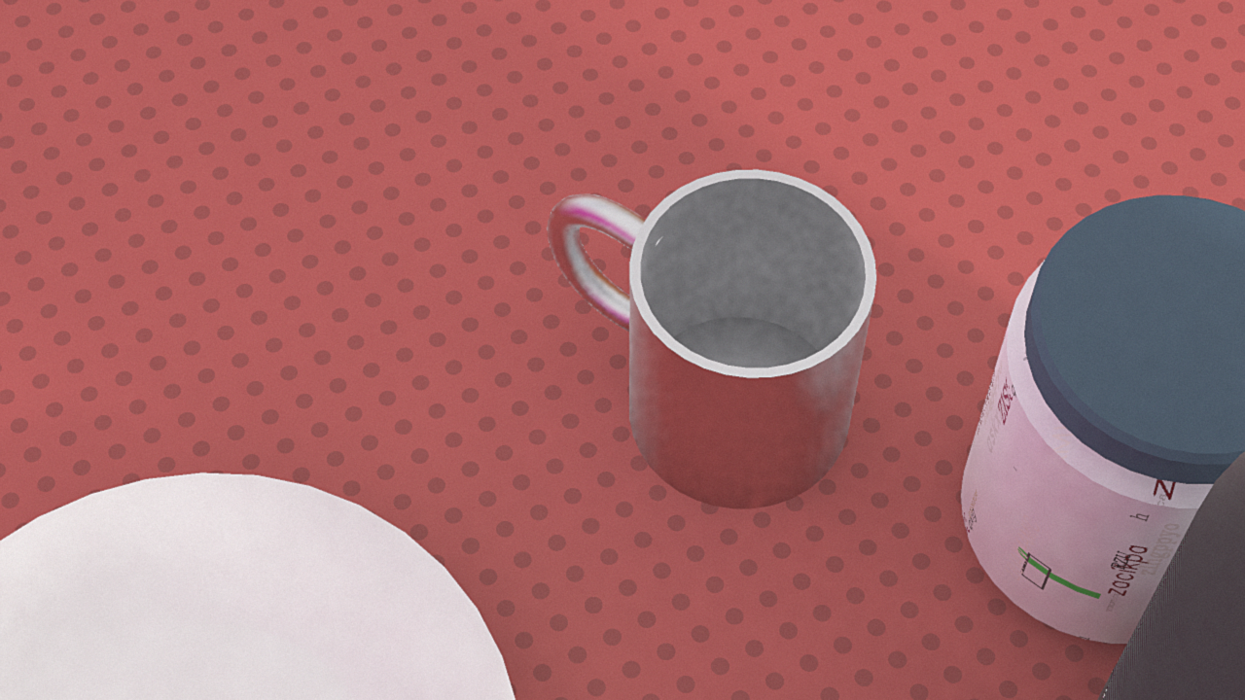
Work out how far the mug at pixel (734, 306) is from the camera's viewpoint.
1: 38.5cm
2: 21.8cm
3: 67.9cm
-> 3
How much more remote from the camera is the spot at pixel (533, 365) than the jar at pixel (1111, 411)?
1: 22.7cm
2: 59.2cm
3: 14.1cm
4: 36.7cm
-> 3
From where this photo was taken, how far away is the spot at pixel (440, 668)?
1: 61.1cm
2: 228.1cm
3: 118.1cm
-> 1
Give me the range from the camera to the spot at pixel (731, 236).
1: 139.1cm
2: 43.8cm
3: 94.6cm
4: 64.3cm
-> 4
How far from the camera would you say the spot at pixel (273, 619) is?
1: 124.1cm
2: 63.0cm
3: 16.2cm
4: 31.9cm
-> 2
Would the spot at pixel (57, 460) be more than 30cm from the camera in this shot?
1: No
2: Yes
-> 2
